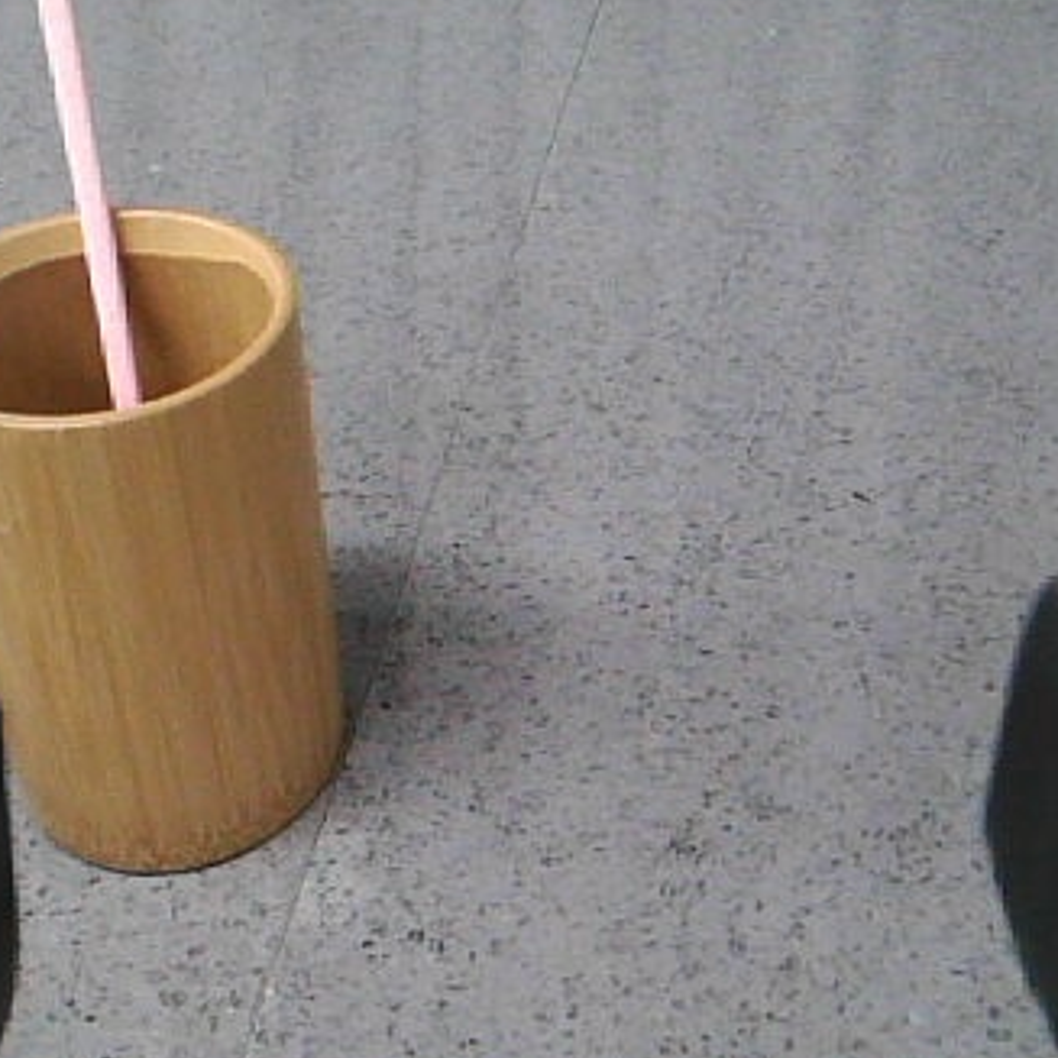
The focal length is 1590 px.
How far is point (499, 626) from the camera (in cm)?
42.7
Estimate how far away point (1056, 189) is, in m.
0.598
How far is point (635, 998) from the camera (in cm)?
33.8
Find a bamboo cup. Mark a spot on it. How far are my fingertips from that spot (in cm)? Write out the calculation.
Where the fingertips would meet: at (499, 781), depth ≈ 11.7 cm
Bamboo cup: at (140, 545), depth ≈ 31.2 cm
Ahead = object depth - fingertip depth = 31.2 - 11.7 = 19.5 cm
Right of the fingertips ≈ -6.5 cm
Down from the fingertips ≈ 0.7 cm
Straight-line distance = sqrt(ahead^2 + right^2 + down^2) = sqrt(19.5^2 + (-6.5)^2 + 0.7^2) = 20.6 cm
